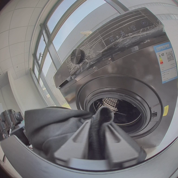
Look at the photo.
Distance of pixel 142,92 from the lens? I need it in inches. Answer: Around 5.9 in.
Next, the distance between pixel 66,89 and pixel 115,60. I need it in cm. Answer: Best guess: 29.7 cm.
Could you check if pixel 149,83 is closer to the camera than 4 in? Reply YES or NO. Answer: NO
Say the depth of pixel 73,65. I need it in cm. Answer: Roughly 23.6 cm.
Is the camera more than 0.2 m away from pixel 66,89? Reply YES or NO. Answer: YES
